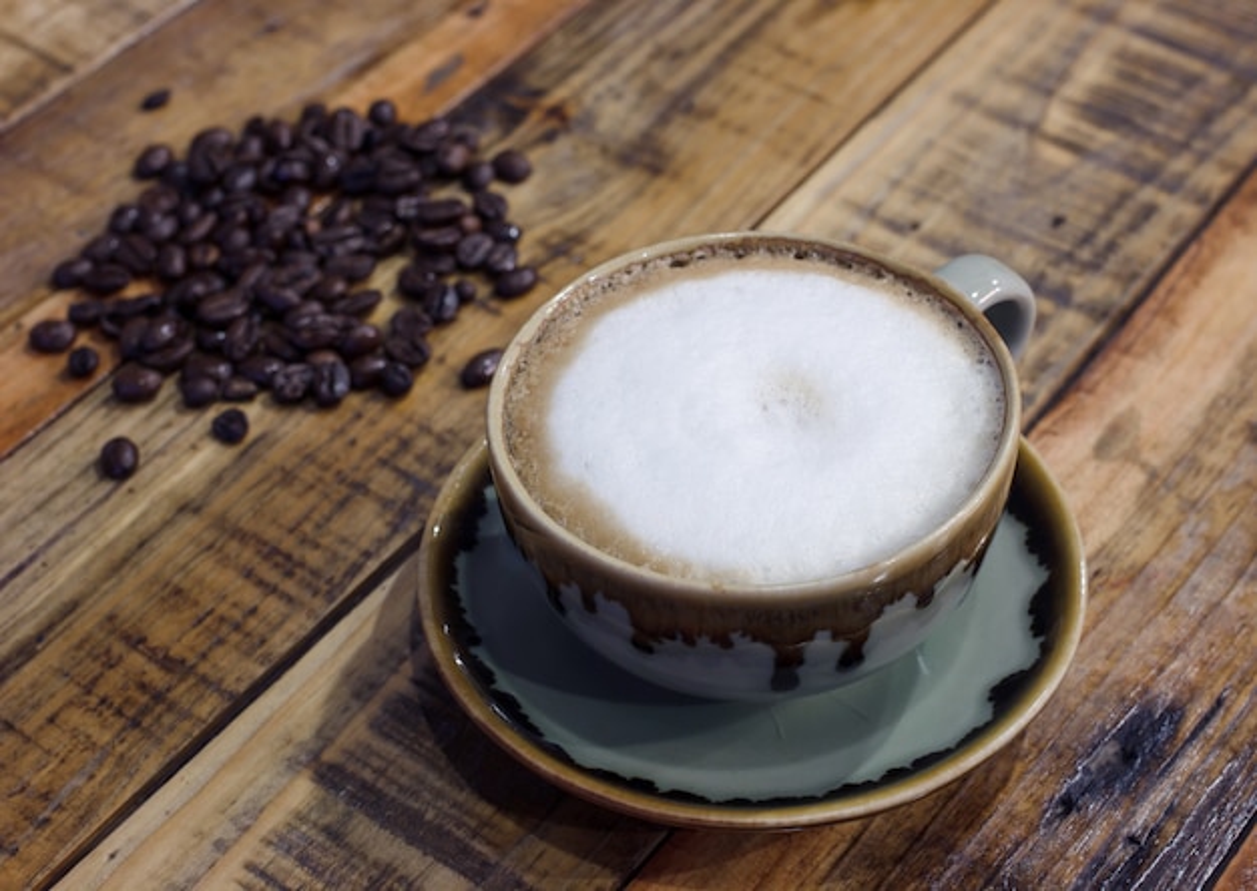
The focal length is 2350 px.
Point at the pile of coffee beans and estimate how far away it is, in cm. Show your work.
Location: (294, 259)
Endpoints: (29, 336), (531, 171)
Size in the image = √((531 − 29)² + (336 − 171)²) = 528 px
Actual size ≈ 15.2 cm
Depth = focal length × actual size / size in the image = 2350 × 15.2 / 528 = 67.7 cm
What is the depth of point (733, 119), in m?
0.715
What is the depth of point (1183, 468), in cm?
59.5
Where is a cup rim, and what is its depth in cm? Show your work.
Location: (776, 588)
Endpoints: (486, 436), (1017, 444)
Size in the image = √((1017 − 486)² + (444 − 436)²) = 531 px
Actual size ≈ 10.6 cm
Depth = focal length × actual size / size in the image = 2350 × 10.6 / 531 = 46.9 cm
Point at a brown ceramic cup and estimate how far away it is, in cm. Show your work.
Location: (753, 611)
Endpoints: (521, 550), (1019, 426)
Size in the image = √((1019 − 521)² + (550 − 426)²) = 513 px
Actual size ≈ 10.6 cm
Depth = focal length × actual size / size in the image = 2350 × 10.6 / 513 = 48.6 cm
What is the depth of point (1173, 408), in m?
0.611
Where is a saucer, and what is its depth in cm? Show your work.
Location: (749, 741)
Endpoints: (442, 675), (1057, 681)
Size in the image = √((1057 − 442)² + (681 − 675)²) = 615 px
Actual size ≈ 13.4 cm
Depth = focal length × actual size / size in the image = 2350 × 13.4 / 615 = 51.2 cm
